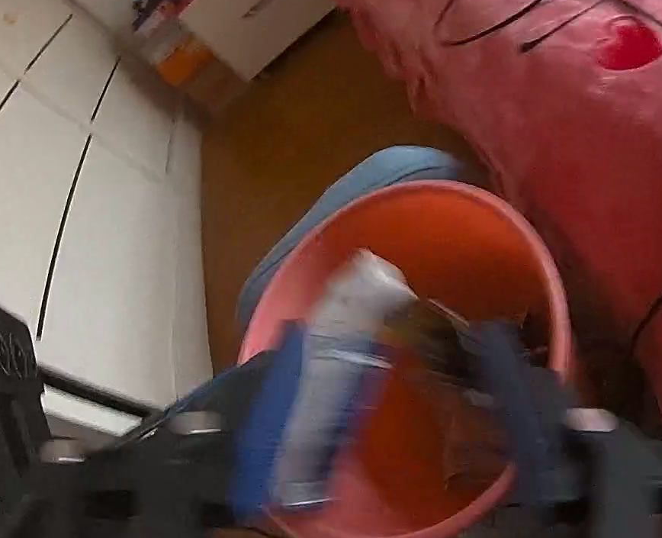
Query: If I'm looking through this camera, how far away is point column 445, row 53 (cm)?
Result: It's 41.7 cm away.
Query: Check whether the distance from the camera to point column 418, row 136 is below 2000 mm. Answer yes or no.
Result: yes
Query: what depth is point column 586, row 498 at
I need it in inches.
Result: Estimated at 2.4 in.
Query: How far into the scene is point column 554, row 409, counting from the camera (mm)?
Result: That's 82 mm.
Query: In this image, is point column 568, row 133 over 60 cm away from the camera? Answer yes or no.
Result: no
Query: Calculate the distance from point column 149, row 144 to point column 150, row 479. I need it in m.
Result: That's roughly 1.714 m.
